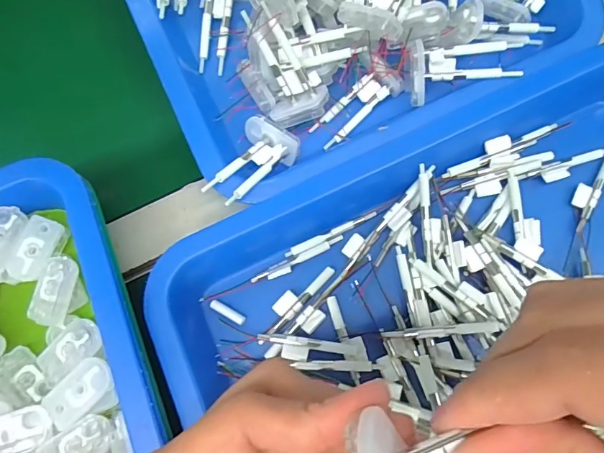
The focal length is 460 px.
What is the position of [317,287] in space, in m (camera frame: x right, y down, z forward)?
(0.009, 0.036, 0.267)

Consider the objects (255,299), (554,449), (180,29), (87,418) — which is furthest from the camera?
(180,29)

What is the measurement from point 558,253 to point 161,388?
230mm

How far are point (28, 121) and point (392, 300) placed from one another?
56.8 cm

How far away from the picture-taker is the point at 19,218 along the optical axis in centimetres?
26.5

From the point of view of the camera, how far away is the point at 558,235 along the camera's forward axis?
0.264 meters

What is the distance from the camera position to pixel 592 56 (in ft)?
0.886

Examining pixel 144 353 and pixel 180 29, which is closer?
pixel 144 353

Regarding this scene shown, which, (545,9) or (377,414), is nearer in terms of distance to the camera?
(377,414)

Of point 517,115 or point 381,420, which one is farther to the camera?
point 517,115

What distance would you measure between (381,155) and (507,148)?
76 mm

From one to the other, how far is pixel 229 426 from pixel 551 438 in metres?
0.080

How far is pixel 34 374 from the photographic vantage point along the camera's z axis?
0.819 feet

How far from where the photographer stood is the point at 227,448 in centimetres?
12.0

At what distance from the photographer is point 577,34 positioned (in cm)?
27.5

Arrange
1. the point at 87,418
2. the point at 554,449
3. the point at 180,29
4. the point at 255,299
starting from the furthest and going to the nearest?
the point at 180,29 → the point at 255,299 → the point at 87,418 → the point at 554,449

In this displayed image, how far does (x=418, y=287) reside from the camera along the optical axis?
0.837 feet

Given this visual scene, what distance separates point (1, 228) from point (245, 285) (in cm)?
14.3

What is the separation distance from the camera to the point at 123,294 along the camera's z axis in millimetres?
242

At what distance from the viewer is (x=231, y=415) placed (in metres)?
0.123

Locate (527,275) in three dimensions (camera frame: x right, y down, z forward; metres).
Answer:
(0.126, 0.027, 0.255)

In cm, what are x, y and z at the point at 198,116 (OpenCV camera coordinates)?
(-6.2, -6.5, 27.0)

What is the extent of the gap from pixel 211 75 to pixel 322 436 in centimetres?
25.1
